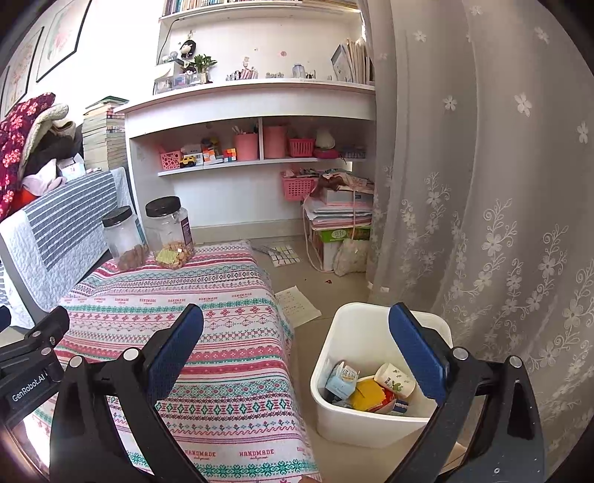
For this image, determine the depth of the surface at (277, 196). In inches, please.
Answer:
47.0 inches.
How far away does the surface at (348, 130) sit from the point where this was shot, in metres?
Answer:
Approximately 0.994 metres.
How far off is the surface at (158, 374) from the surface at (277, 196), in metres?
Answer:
The distance is about 1.170 metres.
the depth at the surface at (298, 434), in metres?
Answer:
Depth: 0.207 metres.
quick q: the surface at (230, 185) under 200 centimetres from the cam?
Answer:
Yep
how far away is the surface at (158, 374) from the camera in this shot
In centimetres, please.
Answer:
6.1 centimetres from the camera.
